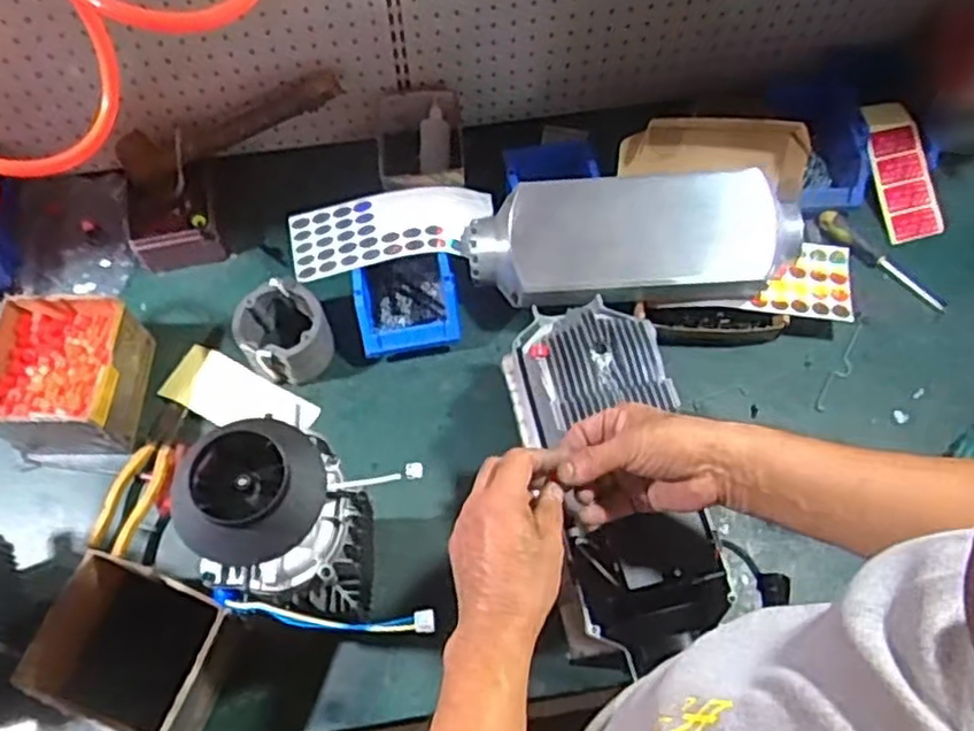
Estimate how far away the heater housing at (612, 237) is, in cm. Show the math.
Edges: (462, 250), (804, 228)
True size across the view ≈ 39.4 cm
Size in the image = √((804 - 462)² + (250 - 228)²) = 343 px
Focal length ≈ 780 px
Depth = focal length · true size / size in the image = 780 · 39.4 / 343 = 89.6 cm
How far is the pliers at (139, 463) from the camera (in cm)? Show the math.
Edges: (186, 411), (98, 550)
True size across the view ≈ 18.5 cm
Size in the image = √((186 - 98)² + (550 - 411)²) = 165 px
Depth = focal length · true size / size in the image = 780 · 18.5 / 165 = 87.5 cm
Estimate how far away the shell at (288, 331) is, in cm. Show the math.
Edges: (282, 278), (282, 384)
True size across the view ≈ 12.6 cm
Size in the image = 384 - 278 = 106 px
Depth = focal length · true size / size in the image = 780 · 12.6 / 106 = 92.7 cm
